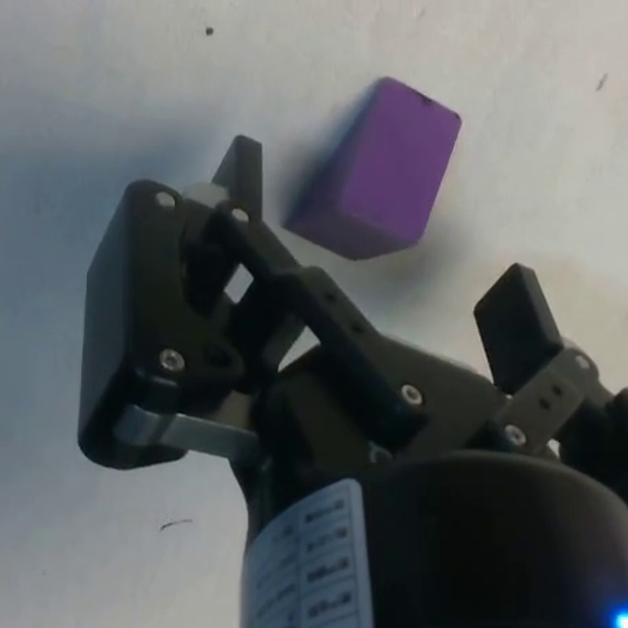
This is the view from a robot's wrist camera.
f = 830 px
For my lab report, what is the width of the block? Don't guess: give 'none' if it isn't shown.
3.7 centimetres
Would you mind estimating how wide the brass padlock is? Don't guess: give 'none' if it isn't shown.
none
